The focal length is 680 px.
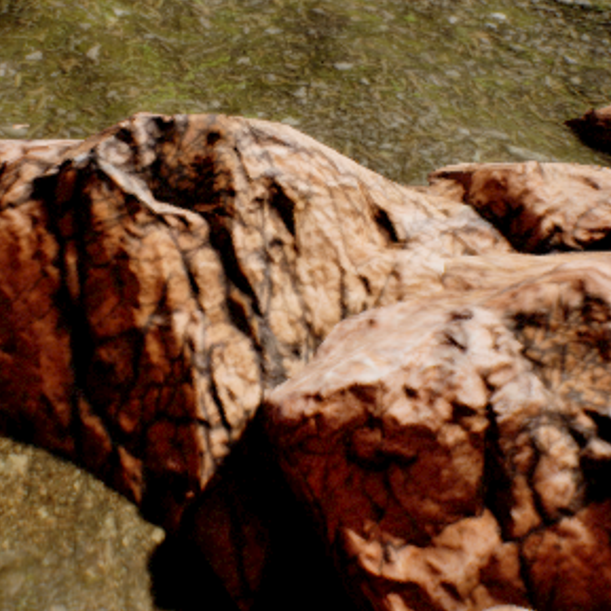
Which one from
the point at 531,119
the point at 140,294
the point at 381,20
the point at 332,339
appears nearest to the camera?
the point at 140,294

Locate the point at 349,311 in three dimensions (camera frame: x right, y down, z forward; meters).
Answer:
(1.46, 0.02, 23.44)

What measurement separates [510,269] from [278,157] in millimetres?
9307

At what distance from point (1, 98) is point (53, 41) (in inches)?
242

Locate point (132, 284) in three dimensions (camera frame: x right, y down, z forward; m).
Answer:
(-5.31, -0.76, 20.71)

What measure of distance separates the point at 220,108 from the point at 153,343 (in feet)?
63.0

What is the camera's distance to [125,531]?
19.2m

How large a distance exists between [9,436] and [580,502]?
51.0 feet

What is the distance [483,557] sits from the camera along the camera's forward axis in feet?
56.6

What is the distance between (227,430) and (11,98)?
2424cm

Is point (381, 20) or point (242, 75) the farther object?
point (381, 20)

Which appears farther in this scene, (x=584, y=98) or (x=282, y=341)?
(x=584, y=98)

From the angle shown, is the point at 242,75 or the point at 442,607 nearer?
the point at 442,607

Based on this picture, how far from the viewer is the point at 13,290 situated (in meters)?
21.3

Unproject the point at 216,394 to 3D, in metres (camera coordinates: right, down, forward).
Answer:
(-2.57, 2.33, 20.10)

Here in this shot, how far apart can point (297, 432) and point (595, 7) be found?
140 feet

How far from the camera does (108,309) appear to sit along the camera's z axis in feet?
67.7

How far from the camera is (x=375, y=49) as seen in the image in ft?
134

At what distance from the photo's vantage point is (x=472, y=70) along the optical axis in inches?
1599

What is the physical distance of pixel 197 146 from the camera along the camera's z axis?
75.9ft

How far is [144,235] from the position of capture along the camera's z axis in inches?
829

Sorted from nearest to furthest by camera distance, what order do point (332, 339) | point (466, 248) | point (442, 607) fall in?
point (442, 607)
point (332, 339)
point (466, 248)

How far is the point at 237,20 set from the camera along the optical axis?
43650mm
